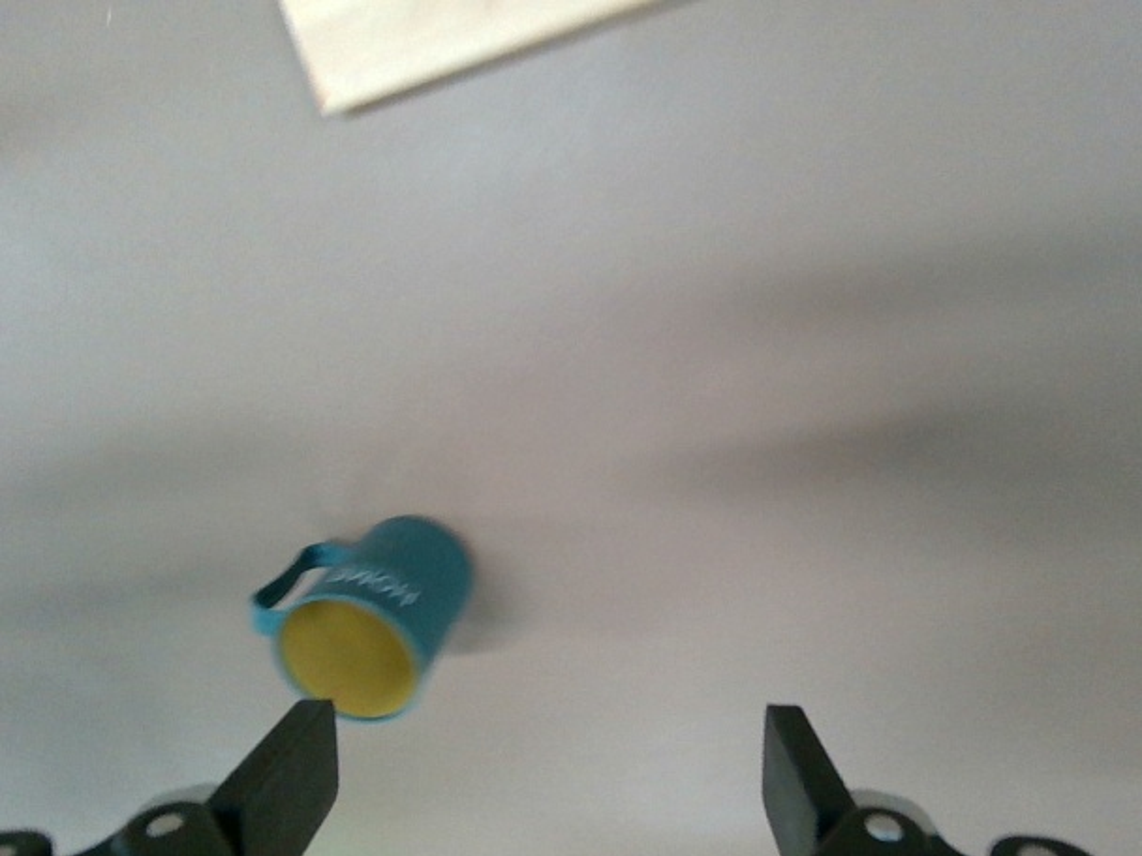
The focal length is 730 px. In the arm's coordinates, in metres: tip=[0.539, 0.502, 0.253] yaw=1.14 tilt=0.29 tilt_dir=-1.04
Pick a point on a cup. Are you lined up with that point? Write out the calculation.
Cup: at (361, 637)
Where the gripper would land: (658, 402)
Error right in the picture: about -0.143 m
Error up in the picture: about -0.105 m
Picture right, in the arm's axes = (cos(yaw), sin(yaw)) = (cos(1.14), sin(1.14)) = (0.418, 0.909)
Picture up, in the arm's axes = (-sin(yaw), cos(yaw)) = (-0.909, 0.418)
Move = error right * picture right + error up * picture up = -0.143 * (0.418, 0.909) + (-0.105) * (-0.909, 0.418) = (0.036, -0.174) m
New position = tip + move = (0.539, 0.502) + (0.036, -0.174) = (0.575, 0.328) m
Length of the move = sqrt(0.036^2 + (-0.174)^2) = 0.178 m
Lined up (within 0.02 m)? 0.178 >= 0.02, so no
